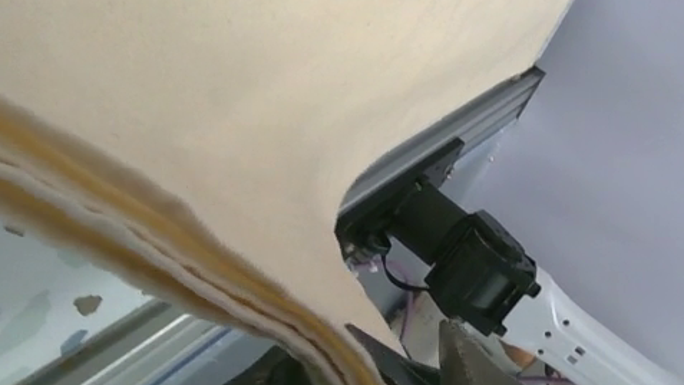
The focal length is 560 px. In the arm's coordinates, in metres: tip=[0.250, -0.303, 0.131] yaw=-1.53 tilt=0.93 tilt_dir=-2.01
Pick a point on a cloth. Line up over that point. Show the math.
Cloth: at (182, 61)
Spot straight below the gripper: (89, 71)
Gap right in the image ≈ 0.027 m
Gap up in the image ≈ -0.023 m
Image right, in the arm's axes = (cos(yaw), sin(yaw)) = (cos(-1.53), sin(-1.53)) = (0.041, -0.999)
Image up, in the arm's axes = (-sin(yaw), cos(yaw)) = (0.999, 0.041)
Move = gap right · image right + gap up · image up = 0.027 · (0.041, -0.999) + (-0.023) · (0.999, 0.041) = (-0.022, -0.028) m
Target = tip + move = (0.250, -0.303) + (-0.022, -0.028) = (0.228, -0.331) m
Length of the move = √((-0.022)² + (-0.028)²) = 0.036 m
Already lined up (within 0.02 m)? 0.036 ≥ 0.02, so no
